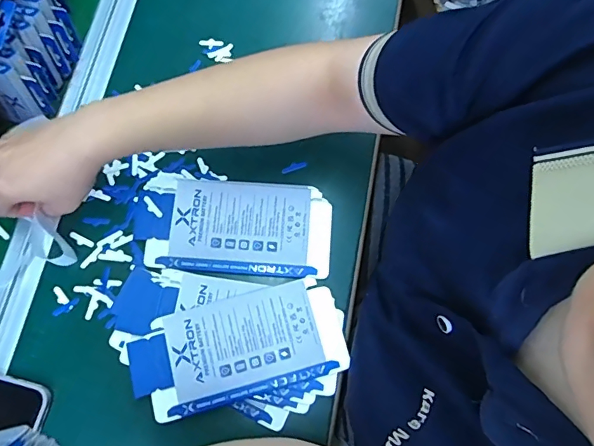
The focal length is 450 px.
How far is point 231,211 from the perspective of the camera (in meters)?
0.447

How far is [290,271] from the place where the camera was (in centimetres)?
43.4

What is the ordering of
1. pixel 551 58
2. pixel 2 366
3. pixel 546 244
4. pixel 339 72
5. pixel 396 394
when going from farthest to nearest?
pixel 2 366 > pixel 339 72 > pixel 396 394 > pixel 551 58 > pixel 546 244

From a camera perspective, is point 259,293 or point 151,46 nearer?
point 259,293

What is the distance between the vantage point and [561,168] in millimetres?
199

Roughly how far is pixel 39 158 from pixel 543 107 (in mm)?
346

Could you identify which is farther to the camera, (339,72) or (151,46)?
(151,46)

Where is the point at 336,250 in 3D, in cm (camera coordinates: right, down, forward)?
(3.8, 2.7, 44.0)

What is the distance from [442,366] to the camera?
0.277 m

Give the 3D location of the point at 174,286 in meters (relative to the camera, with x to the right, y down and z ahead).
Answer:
(-0.115, 0.060, 0.426)

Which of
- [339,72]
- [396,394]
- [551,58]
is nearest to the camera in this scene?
[551,58]

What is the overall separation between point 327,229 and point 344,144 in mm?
93

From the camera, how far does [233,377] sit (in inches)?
15.83

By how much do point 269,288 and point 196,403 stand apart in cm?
11.8

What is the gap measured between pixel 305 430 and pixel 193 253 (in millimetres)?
191

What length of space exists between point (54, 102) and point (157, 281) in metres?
0.222

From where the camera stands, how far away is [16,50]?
426mm

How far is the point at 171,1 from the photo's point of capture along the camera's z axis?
0.527m

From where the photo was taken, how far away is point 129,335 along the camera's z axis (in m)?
0.416

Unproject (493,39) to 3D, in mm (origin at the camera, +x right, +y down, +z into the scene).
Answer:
(112, -104, 259)

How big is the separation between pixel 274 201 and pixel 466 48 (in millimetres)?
232

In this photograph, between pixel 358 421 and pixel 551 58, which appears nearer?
pixel 551 58

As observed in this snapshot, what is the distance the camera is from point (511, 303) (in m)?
0.204
